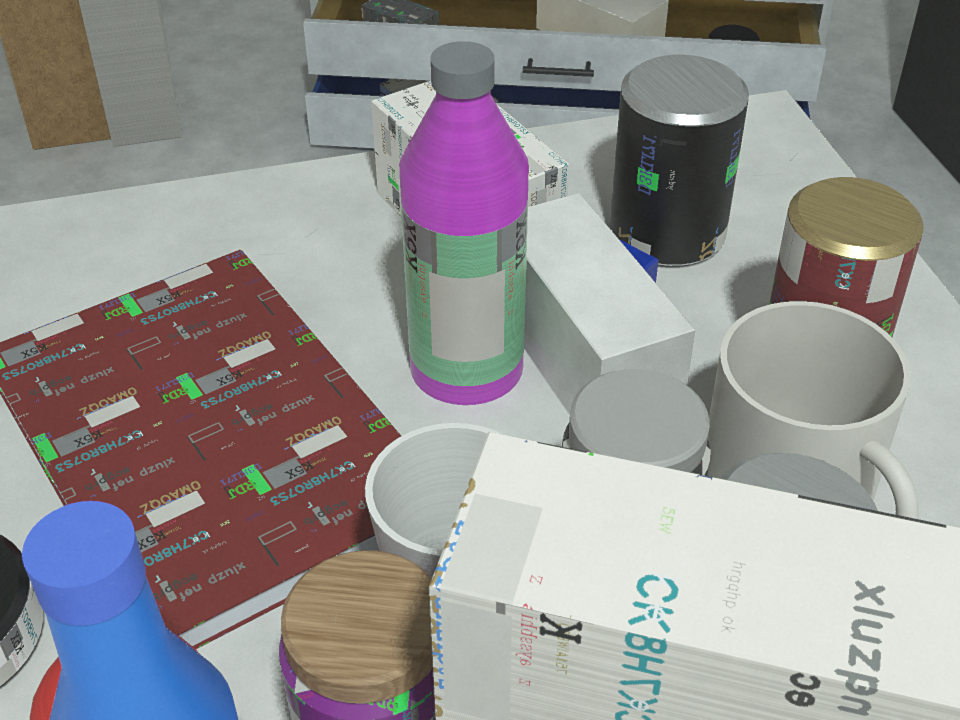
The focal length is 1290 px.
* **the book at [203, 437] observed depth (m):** 0.674
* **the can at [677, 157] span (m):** 0.126
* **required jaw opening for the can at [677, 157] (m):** 0.071
